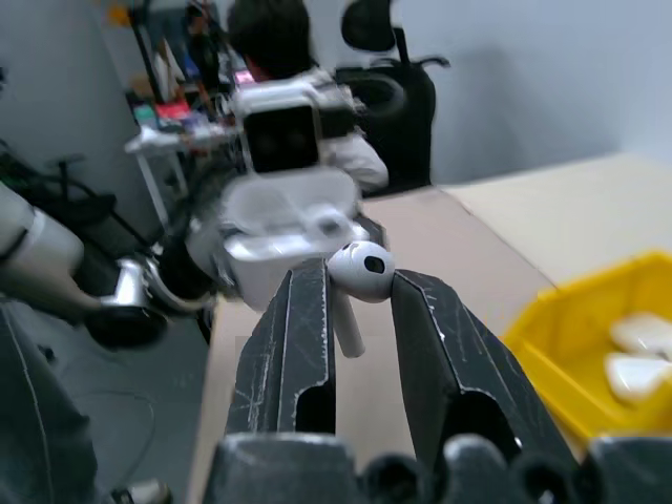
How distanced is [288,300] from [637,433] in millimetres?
282

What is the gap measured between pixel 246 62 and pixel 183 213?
2.672 feet

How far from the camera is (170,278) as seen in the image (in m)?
0.338

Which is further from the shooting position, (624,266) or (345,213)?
(624,266)

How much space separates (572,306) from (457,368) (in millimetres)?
307

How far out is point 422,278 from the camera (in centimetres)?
8.7

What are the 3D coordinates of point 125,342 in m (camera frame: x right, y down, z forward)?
(-0.178, 0.076, 0.358)

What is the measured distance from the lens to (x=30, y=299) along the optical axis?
313 mm

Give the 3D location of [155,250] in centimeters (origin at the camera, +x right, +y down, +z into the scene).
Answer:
(-14.7, -0.4, 34.8)

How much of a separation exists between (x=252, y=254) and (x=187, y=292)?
0.660 feet

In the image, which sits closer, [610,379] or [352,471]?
[352,471]

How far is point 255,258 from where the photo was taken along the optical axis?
0.165 metres

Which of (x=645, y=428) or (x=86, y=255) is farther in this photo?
(x=86, y=255)

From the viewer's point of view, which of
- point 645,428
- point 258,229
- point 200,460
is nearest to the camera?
point 258,229

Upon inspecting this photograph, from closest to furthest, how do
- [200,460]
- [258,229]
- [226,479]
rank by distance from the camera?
[226,479]
[258,229]
[200,460]

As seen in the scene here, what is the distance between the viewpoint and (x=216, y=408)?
14.29 inches

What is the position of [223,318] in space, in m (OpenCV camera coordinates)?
(-0.126, 0.075, 0.487)

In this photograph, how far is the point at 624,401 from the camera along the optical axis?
30.6 cm

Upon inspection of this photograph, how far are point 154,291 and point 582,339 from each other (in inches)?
13.97

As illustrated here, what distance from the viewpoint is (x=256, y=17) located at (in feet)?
3.013

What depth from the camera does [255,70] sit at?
1.011 m

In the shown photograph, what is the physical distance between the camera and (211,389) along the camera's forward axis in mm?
387

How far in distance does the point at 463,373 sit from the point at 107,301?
34.4 centimetres
